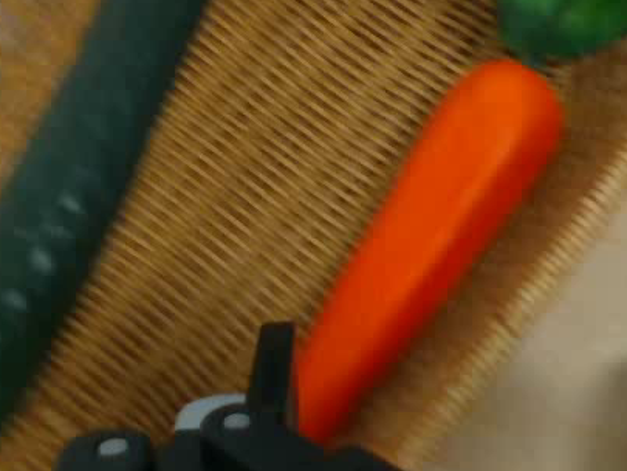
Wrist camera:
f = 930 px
Question: Tell me: the cucumber at 56,222 or the basket at 316,67, which is nearer the camera?
Answer: cucumber

Question: Depth of the point at 367,92 minus depth of the point at 92,195? [millimeters]
Answer: 70

Question: Which sits in front relative to the camera, the point at 132,132 or the point at 260,98?
Answer: point at 132,132

Question: Estimate how far from the lens the point at 260,107 is. [millimeters]
Answer: 385

Question: What depth would a depth sensor at the camera report for the point at 491,242? [millimeters]
Answer: 331

Question: distance camera the point at 138,36
[millimeters]
Answer: 320

